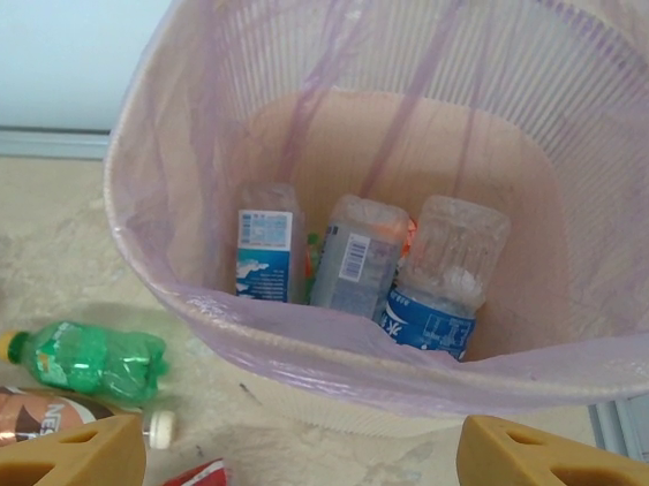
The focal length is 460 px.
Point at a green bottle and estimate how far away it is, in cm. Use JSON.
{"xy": [87, 359], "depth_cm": 39.3}
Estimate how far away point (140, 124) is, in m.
0.195
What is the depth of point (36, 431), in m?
0.363
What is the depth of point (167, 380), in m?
0.439
